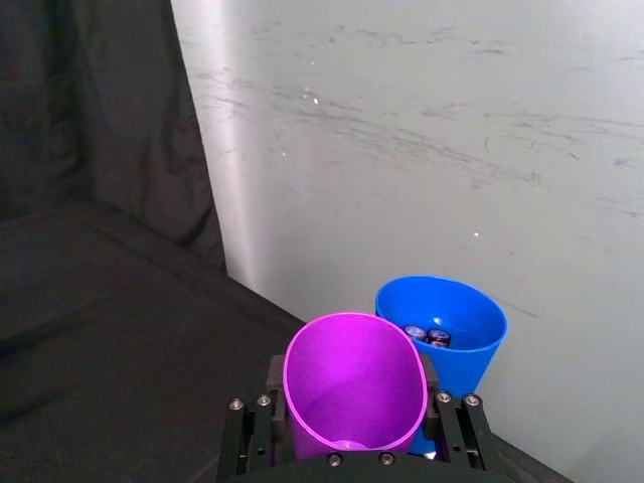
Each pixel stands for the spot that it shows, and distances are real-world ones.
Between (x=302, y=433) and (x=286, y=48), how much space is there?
68.4 cm

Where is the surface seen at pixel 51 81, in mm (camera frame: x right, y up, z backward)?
(-439, 263, -640)

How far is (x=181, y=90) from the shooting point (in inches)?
29.21

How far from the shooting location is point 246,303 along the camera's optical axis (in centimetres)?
48.0

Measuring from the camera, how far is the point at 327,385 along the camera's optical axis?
0.568 ft

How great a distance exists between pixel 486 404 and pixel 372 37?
606 mm

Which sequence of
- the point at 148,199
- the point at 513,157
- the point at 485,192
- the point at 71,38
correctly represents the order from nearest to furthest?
the point at 513,157
the point at 485,192
the point at 71,38
the point at 148,199

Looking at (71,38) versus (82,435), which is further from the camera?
(71,38)

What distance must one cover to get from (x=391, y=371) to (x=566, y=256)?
0.42 m

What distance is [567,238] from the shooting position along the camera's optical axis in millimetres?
479

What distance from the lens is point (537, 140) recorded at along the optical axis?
46.4cm

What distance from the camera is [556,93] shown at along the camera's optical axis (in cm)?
43.4

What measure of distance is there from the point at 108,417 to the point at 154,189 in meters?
0.55

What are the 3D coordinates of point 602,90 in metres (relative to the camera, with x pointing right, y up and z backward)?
(0.290, 0.157, -0.406)

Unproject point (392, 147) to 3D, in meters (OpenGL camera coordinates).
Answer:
(0.109, 0.145, -0.604)

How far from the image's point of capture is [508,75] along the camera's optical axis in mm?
462

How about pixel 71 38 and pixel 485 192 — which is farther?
pixel 71 38

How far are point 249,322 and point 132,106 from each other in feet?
1.69

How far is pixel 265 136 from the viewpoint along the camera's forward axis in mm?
804

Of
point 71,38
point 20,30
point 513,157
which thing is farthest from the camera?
point 71,38

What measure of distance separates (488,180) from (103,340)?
500 mm

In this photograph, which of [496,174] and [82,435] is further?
[496,174]

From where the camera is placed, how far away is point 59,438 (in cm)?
31.9
